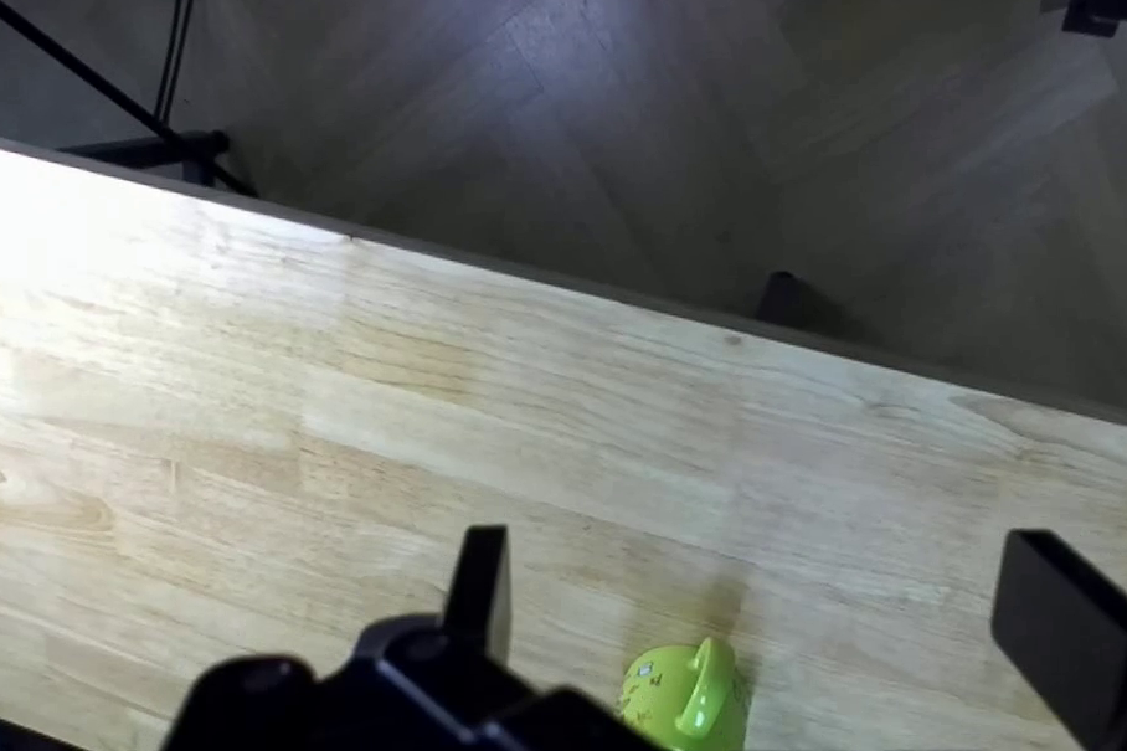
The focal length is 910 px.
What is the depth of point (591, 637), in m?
0.60
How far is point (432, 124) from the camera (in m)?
1.51
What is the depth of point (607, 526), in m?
0.57
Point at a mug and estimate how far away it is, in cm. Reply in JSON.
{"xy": [685, 699], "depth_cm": 53.4}
